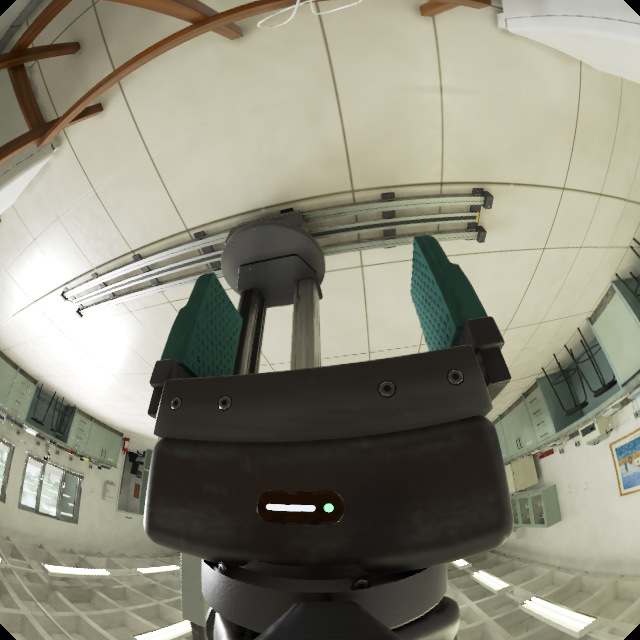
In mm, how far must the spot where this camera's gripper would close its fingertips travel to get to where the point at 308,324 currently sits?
800

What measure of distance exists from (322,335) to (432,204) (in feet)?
3.63

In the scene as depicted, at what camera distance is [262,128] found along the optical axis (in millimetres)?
806

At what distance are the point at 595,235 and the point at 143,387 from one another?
4.45 meters

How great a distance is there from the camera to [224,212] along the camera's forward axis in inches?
42.60

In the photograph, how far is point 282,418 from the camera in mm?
62

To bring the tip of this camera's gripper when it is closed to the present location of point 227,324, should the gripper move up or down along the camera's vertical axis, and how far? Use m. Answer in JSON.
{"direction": "down", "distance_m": 0.021}

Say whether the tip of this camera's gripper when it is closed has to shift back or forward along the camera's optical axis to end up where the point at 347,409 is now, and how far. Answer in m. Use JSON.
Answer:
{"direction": "back", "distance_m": 0.070}

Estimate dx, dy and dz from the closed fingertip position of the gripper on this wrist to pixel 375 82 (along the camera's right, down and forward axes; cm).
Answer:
(20.0, -83.1, 53.8)

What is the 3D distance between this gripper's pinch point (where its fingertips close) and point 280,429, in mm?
84

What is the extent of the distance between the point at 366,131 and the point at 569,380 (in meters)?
4.18

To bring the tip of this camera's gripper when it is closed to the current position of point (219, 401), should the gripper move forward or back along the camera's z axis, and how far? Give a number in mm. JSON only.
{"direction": "back", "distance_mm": 62}

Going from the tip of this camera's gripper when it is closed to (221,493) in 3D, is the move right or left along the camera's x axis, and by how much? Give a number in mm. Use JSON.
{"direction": "left", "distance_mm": 22}

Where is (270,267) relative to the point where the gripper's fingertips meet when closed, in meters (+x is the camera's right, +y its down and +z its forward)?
(-0.194, -0.189, 0.895)

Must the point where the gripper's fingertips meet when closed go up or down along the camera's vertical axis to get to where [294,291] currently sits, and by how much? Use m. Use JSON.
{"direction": "up", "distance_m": 0.094}

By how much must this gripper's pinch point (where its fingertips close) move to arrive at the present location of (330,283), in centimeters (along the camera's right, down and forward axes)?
(5.9, -18.1, 131.5)

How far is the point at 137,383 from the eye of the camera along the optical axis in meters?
2.48

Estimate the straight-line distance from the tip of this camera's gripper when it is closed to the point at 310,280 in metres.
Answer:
0.95

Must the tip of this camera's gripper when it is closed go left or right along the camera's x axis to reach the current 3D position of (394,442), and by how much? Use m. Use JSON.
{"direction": "right", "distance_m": 0.018}

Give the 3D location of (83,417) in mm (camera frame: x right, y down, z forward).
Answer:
(-5022, 2070, 3783)
